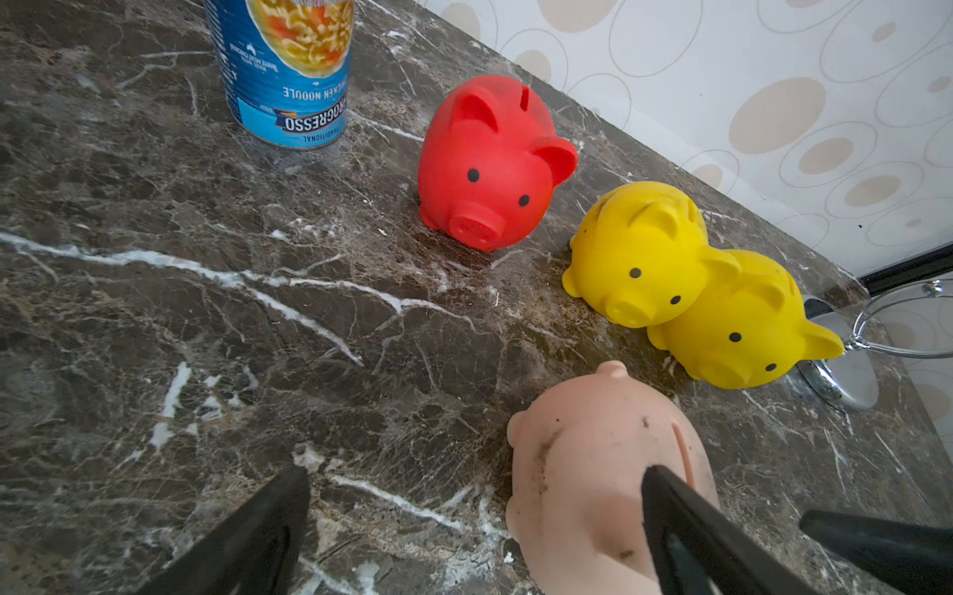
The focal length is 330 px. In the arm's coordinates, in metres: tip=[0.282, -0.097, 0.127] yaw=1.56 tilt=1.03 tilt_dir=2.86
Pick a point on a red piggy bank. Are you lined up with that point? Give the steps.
Red piggy bank: at (498, 159)
Where the gripper would land, going straight down: (388, 490)
Error right in the image ≈ 0.027 m
Error up in the image ≈ 0.164 m
Image right, in the arm's axes = (cos(yaw), sin(yaw)) = (cos(1.56), sin(1.56)) = (0.011, 1.000)
Image up, in the arm's axes = (-sin(yaw), cos(yaw)) = (-1.000, 0.011)
Move = error right × image right + error up × image up = 0.027 × (0.011, 1.000) + 0.164 × (-1.000, 0.011) = (-0.164, 0.029) m
New position = tip + move = (0.282, -0.097) + (-0.164, 0.029) = (0.118, -0.068) m
Distance to move = √((-0.164)² + 0.029²) = 0.167 m
Lined up (within 0.02 m)? 0.167 ≥ 0.02, so no
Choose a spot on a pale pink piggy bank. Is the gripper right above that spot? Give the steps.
Pale pink piggy bank: at (600, 428)
Where the gripper would land, going straight down: (388, 490)
Error right in the image ≈ 0.079 m
Error up in the image ≈ 0.023 m
Image right, in the arm's axes = (cos(yaw), sin(yaw)) = (cos(1.56), sin(1.56)) = (0.011, 1.000)
Image up, in the arm's axes = (-sin(yaw), cos(yaw)) = (-1.000, 0.011)
Move = error right × image right + error up × image up = 0.079 × (0.011, 1.000) + 0.023 × (-1.000, 0.011) = (-0.022, 0.079) m
New position = tip + move = (0.282, -0.097) + (-0.022, 0.079) = (0.260, -0.018) m
Distance to move = √((-0.022)² + 0.079²) = 0.082 m
Lined up (within 0.02 m)? 0.082 ≥ 0.02, so no
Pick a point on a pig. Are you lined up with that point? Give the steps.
Pig: at (646, 263)
Where the gripper would land, going straight down: (388, 490)
Error right in the image ≈ 0.150 m
Error up in the image ≈ 0.132 m
Image right, in the arm's axes = (cos(yaw), sin(yaw)) = (cos(1.56), sin(1.56)) = (0.011, 1.000)
Image up, in the arm's axes = (-sin(yaw), cos(yaw)) = (-1.000, 0.011)
Move = error right × image right + error up × image up = 0.150 × (0.011, 1.000) + 0.132 × (-1.000, 0.011) = (-0.130, 0.151) m
New position = tip + move = (0.282, -0.097) + (-0.130, 0.151) = (0.152, 0.054) m
Distance to move = √((-0.130)² + 0.151²) = 0.199 m
Lined up (within 0.02 m)? 0.199 ≥ 0.02, so no
